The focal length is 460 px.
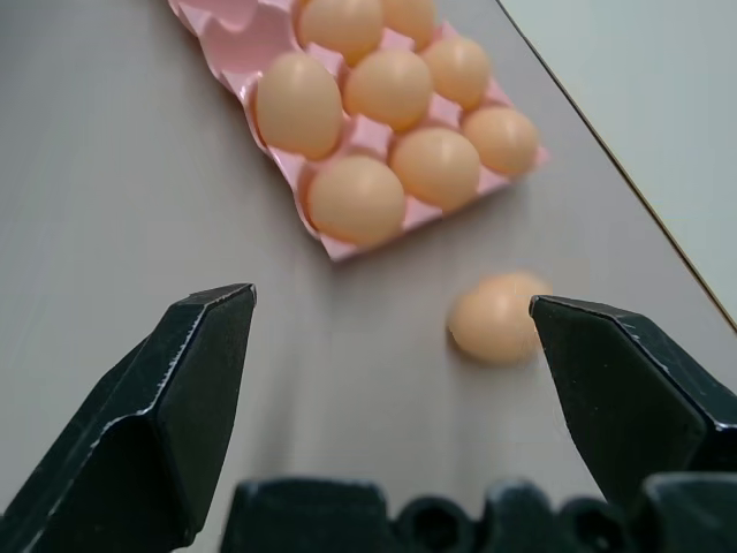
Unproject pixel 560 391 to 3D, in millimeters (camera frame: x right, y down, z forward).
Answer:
(40, 24, 92)

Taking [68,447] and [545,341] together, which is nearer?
[68,447]

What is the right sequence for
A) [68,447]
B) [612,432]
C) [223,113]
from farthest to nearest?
[223,113] → [612,432] → [68,447]

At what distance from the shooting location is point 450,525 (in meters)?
0.06

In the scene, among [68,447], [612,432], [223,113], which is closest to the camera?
[68,447]

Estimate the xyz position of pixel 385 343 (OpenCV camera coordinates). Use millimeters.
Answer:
(9, 30, 196)

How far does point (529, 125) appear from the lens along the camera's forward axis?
8.77 inches

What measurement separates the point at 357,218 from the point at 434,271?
0.06 metres

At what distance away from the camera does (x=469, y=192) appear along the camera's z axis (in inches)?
8.15

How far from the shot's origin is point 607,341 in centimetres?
7.5

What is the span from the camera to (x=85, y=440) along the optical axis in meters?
0.05

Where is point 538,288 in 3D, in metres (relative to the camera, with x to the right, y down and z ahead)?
(0.074, 0.006, 0.194)

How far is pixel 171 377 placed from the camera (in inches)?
2.40

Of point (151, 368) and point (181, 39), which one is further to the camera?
point (181, 39)

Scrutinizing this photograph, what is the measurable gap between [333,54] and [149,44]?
0.334 ft

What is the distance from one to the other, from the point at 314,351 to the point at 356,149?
0.299 feet

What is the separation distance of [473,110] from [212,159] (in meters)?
0.14

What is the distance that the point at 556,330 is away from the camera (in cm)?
9.3

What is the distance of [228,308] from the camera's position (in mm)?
83

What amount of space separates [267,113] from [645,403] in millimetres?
176

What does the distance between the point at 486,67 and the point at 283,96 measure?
0.11 meters

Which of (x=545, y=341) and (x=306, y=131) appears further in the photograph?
(x=306, y=131)

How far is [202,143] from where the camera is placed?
221 mm
